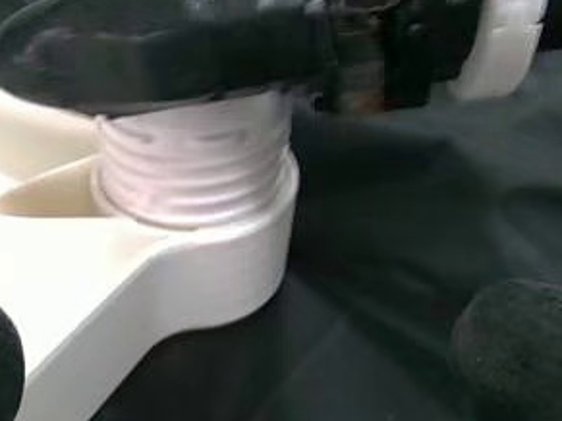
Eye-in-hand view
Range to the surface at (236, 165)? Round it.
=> 18 cm.
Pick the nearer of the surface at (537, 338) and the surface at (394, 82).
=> The surface at (537, 338).
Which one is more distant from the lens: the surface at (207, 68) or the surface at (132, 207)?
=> The surface at (132, 207).
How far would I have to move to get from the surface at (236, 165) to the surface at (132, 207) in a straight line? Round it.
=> 3 cm.
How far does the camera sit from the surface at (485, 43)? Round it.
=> 16 cm.
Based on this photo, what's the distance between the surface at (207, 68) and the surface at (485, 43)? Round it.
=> 5 cm.
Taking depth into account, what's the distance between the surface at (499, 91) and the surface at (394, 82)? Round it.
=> 2 cm.
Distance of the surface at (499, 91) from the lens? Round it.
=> 17 cm.
